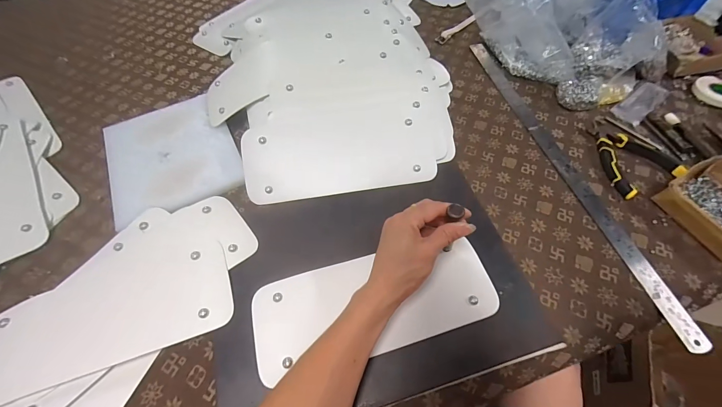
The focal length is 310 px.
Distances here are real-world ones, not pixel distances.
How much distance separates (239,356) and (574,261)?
1.471ft

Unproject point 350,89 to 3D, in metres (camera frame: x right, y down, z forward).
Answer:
(-0.018, -0.194, 0.537)

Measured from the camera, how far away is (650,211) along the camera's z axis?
1.521 feet

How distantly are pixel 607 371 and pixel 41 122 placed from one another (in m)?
1.398

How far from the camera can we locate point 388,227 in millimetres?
368

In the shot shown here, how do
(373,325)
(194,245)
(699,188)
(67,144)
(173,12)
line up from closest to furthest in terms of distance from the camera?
1. (373,325)
2. (194,245)
3. (699,188)
4. (67,144)
5. (173,12)

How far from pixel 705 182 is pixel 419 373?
523mm

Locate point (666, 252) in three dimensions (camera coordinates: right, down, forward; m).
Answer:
(0.416, 0.067, 0.428)

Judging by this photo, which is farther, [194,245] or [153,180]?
[153,180]

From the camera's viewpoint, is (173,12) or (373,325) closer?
(373,325)

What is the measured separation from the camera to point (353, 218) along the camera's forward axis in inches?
18.87

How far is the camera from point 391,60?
0.569m

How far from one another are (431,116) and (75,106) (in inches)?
26.84

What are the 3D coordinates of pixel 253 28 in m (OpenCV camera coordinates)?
(-0.222, -0.361, 0.650)

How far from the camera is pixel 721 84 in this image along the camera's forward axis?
1.885 feet

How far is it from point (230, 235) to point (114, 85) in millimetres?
477

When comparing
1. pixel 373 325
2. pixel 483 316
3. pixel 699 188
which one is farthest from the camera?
pixel 699 188

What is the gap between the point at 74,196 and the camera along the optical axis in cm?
50.4

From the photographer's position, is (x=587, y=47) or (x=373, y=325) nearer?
(x=373, y=325)

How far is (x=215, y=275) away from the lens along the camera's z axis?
16.18 inches

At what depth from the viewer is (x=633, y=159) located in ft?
1.675

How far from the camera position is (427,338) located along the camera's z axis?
1.242 feet

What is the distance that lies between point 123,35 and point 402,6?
66.5cm
